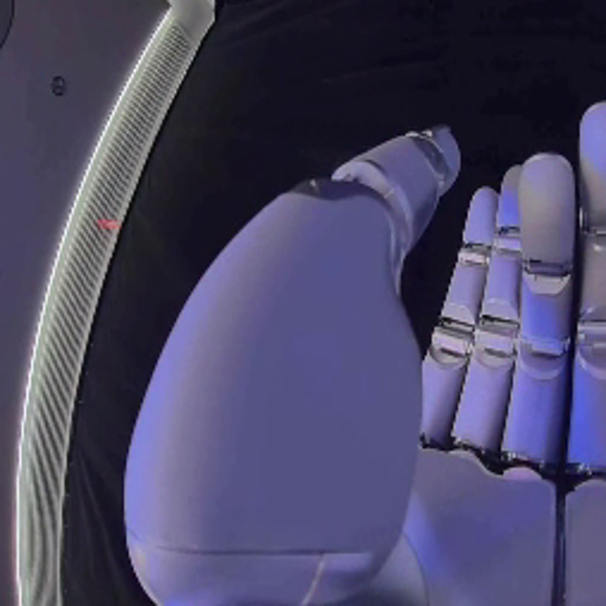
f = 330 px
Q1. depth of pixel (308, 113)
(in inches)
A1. Depth: 34in.

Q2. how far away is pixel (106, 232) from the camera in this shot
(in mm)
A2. Depth: 1290mm.

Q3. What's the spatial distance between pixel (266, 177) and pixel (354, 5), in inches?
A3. Just about 22in.

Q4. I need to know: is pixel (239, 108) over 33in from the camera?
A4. yes

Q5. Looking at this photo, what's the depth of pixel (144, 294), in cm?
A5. Approximately 112cm.

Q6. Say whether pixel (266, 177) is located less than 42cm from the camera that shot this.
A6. no

